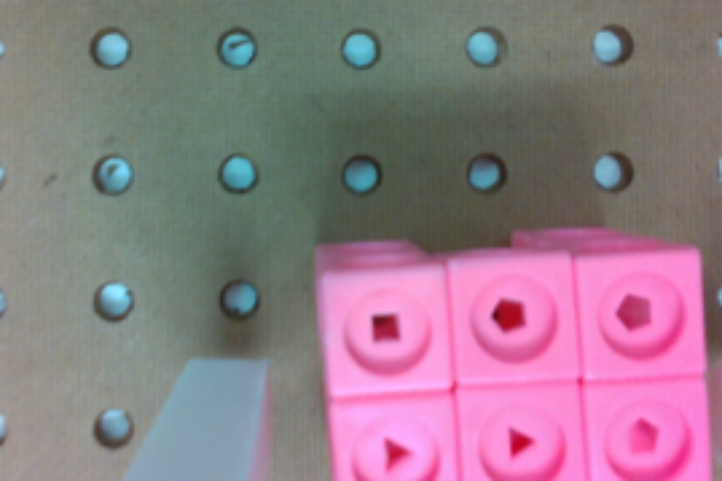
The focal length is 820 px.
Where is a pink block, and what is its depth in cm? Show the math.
Pixel: (648, 428)
Opposite edges: (588, 444), (706, 437)
Span in pixels = √((706 − 588)² + (444 − 437)²) = 118 px
Real span ≈ 1.8 cm
Depth = focal length × real span ÷ span in pixels = 820 × 1.8 ÷ 118 = 12.5 cm
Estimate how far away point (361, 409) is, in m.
0.13
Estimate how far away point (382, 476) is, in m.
0.13
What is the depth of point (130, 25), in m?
0.16
